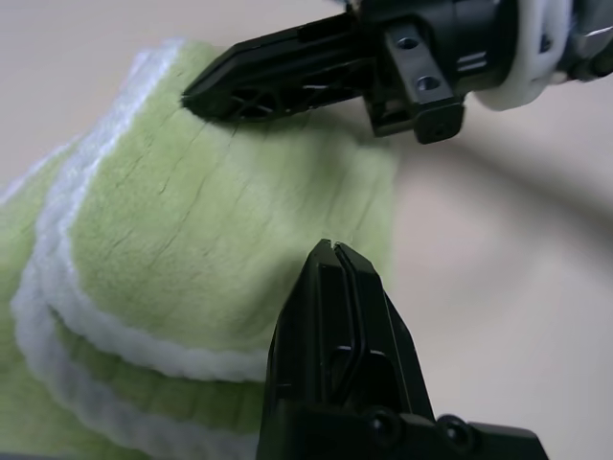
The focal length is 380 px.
Operator: In terms of depth, which comes first from the camera: the light green terry towel at (x=220, y=241) or the point at (x=317, y=307)?
Robot: point at (x=317, y=307)
Operator: In terms of depth, which comes first from the camera: the point at (x=112, y=311) or the point at (x=317, y=295)?
Robot: point at (x=317, y=295)
Operator: In terms of depth, which comes first from the camera: the point at (x=90, y=271) or the point at (x=212, y=172)?
Robot: point at (x=90, y=271)
Operator: In terms of depth, which comes first from the camera: the point at (x=255, y=182) or the point at (x=71, y=311)?
Robot: point at (x=71, y=311)
